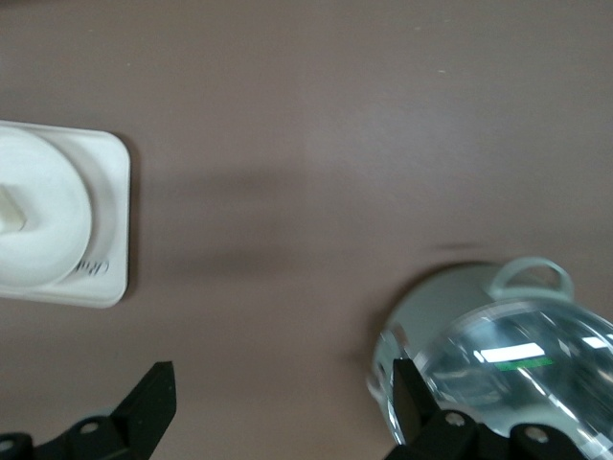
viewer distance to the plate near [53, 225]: 469 millimetres.
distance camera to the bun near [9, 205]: 453 millimetres.
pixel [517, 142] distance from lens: 433 millimetres.
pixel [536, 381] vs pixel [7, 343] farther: Pixel [7, 343].
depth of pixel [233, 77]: 435 millimetres.
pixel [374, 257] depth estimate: 464 millimetres.
